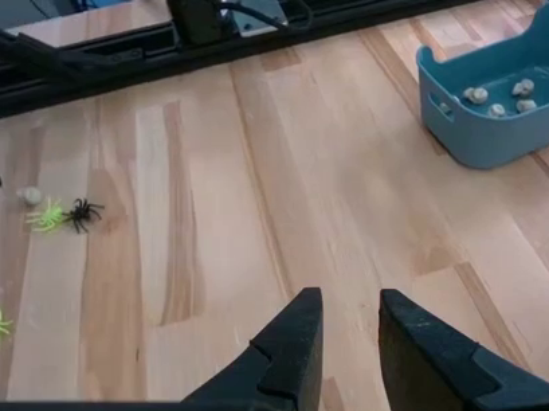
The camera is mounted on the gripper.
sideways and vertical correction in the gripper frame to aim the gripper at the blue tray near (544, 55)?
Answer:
0.187 metres to the right and 0.072 metres up.
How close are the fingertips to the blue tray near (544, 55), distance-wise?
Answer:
0.373 metres.
